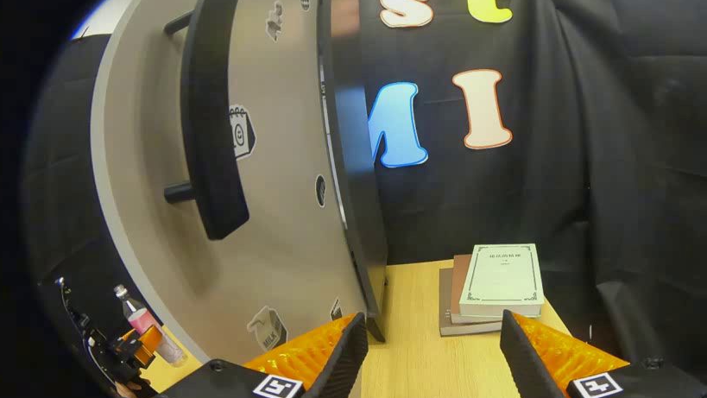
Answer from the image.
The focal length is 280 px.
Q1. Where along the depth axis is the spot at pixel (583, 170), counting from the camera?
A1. ~56.8 cm

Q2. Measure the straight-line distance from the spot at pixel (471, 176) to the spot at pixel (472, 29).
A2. ~56.2 cm

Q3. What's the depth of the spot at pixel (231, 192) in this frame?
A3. ~11.9 cm

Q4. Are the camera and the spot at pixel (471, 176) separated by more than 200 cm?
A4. No

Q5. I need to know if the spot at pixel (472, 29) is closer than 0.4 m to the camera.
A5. No

